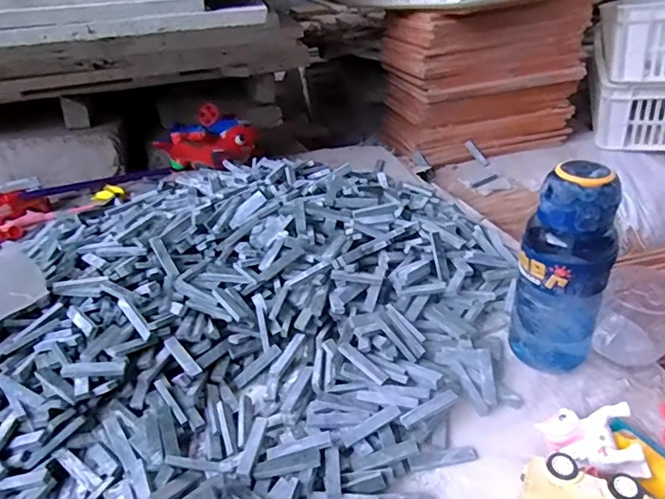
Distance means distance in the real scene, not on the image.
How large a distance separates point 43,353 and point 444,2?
0.79 meters

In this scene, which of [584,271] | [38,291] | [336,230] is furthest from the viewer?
[336,230]

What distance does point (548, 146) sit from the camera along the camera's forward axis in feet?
3.68

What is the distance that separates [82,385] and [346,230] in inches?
14.64

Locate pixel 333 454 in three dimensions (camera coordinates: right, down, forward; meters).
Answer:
(0.001, 0.197, 0.500)

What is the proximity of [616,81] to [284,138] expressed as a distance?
30.41 inches

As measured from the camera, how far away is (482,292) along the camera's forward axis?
668 mm

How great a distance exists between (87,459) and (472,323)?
44.0 cm

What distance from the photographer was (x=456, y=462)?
0.51m

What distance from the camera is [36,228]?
904mm

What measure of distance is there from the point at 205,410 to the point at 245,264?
0.20 meters

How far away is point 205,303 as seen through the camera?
2.112 ft

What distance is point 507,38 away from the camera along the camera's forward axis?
973 millimetres

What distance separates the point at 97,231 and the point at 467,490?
0.59m

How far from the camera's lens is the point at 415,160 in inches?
42.88

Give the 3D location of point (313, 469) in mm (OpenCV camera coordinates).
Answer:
(-18, 206, 487)

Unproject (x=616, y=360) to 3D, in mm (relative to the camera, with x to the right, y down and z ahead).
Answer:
(318, 124, 582)

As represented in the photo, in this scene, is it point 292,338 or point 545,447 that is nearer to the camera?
point 545,447

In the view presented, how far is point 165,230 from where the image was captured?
2.339 feet

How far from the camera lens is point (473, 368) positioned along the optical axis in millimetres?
575

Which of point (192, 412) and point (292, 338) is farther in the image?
point (292, 338)

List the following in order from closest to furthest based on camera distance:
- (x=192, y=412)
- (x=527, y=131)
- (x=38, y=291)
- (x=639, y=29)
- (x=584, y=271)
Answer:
(x=584, y=271)
(x=192, y=412)
(x=38, y=291)
(x=639, y=29)
(x=527, y=131)

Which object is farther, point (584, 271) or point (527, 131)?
point (527, 131)
